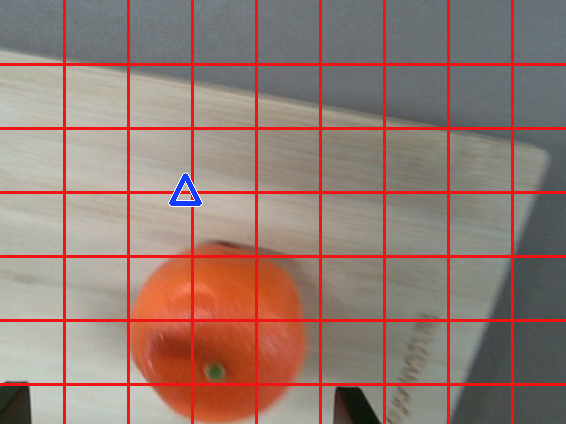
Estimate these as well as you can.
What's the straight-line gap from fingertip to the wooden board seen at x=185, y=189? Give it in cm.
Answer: Approx. 10.5 centimetres.
